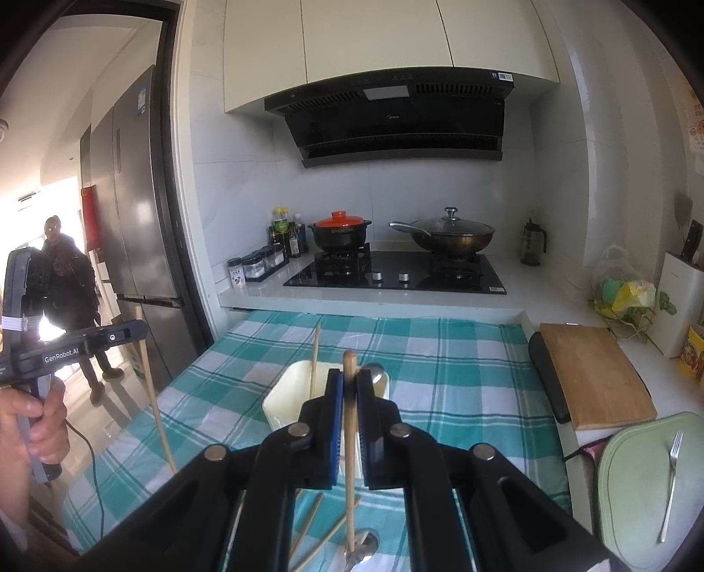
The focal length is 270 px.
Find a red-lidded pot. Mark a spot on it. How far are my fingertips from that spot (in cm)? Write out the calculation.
Where the fingertips would meet: at (349, 379), depth ≈ 12.9 cm
Red-lidded pot: at (341, 233), depth ≈ 95.9 cm
Forward = object depth − fingertip depth = 95.9 − 12.9 = 83.0 cm
Right of the fingertips ≈ -2.5 cm
Down from the fingertips ≈ -29.4 cm
Straight-line distance = √(forward² + right² + down²) = √(83.0² + (-2.5)² + (-29.4)²) = 88.1 cm
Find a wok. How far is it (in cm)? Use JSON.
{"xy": [453, 237], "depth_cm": 78.1}
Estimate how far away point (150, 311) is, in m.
1.095
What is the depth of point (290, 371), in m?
0.416
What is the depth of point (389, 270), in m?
0.986
